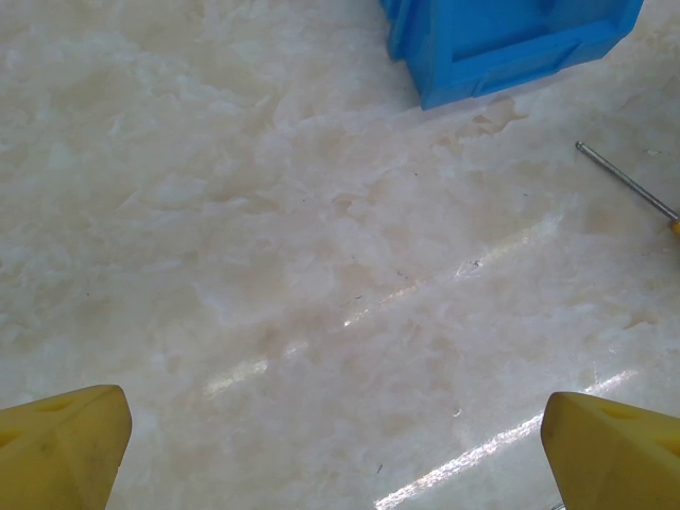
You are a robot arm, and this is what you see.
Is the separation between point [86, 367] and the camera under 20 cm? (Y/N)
N.
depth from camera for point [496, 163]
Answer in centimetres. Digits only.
33.4
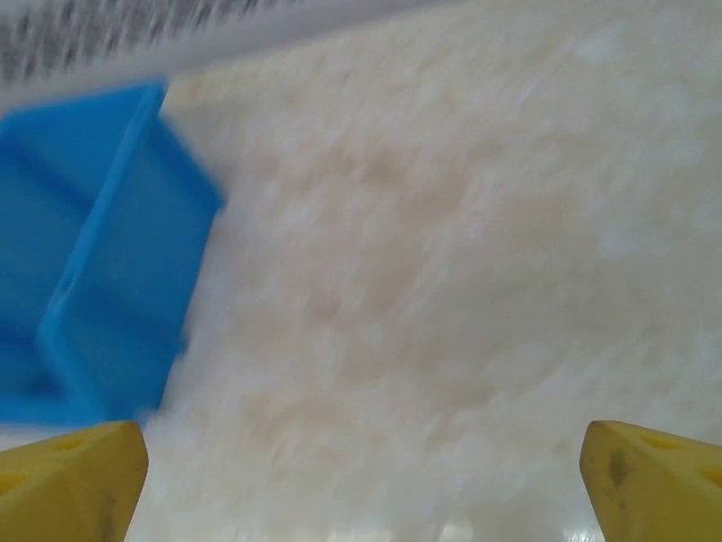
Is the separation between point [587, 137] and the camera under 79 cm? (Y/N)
Y.
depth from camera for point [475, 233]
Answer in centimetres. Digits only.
32.2
